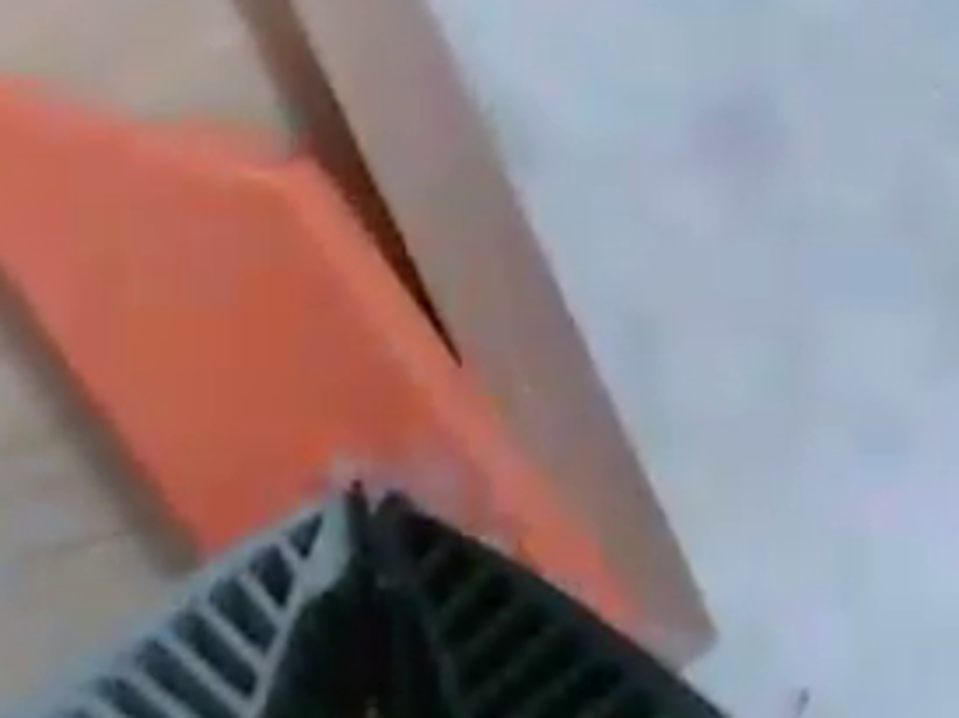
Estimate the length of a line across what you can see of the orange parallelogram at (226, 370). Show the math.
Real size ~ 2.7 cm
Endpoints: (120, 451), (383, 253)
Size in the image = sqrt((383 - 120)**2 + (451 - 253)**2) = 329 px
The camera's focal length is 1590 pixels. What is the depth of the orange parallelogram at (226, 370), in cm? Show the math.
Depth = focal length * real size / size in the image = 1590 * 2.7 / 329 = 13.0 cm
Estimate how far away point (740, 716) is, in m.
0.140
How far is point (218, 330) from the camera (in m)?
0.127
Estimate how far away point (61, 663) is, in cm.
13.1
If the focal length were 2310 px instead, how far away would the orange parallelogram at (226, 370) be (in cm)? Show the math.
Depth = focal length * real size / size in the image = 2310 * 2.7 / 329 = 19.0 cm
